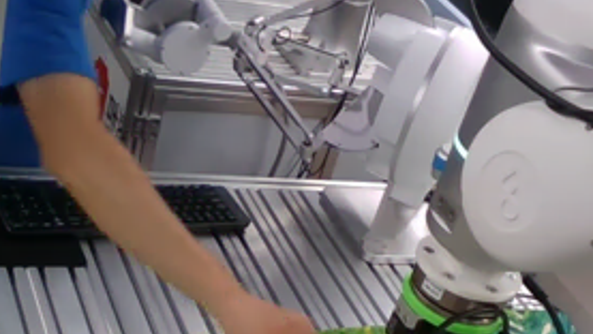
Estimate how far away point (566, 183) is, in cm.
52.4
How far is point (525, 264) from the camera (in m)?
0.562
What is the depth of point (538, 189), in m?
0.537
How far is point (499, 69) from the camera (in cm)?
68.1
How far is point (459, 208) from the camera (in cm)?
73.2
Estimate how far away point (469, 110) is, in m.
0.716
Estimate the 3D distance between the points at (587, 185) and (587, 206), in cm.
1.1
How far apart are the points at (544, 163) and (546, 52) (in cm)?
14.4
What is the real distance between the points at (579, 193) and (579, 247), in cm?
3.1
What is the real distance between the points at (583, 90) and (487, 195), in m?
0.106
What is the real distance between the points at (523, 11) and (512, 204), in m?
0.180
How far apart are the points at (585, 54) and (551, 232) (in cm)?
15.0
